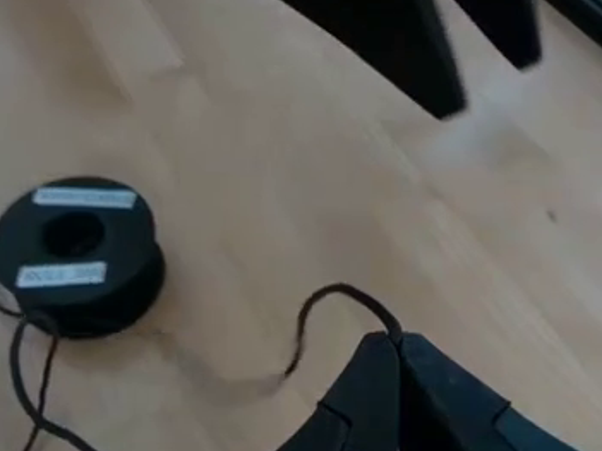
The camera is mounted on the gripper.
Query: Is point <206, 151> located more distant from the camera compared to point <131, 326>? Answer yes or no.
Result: Yes.
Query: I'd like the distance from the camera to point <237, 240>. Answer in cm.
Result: ~29.0 centimetres.
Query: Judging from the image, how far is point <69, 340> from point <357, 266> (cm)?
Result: ~13.9 centimetres.
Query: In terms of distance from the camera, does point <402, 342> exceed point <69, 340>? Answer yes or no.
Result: No.
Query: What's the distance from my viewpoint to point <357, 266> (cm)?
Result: ~28.7 centimetres.
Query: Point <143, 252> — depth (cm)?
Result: ~24.5 centimetres.
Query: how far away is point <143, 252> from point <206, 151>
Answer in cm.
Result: ~9.8 centimetres.
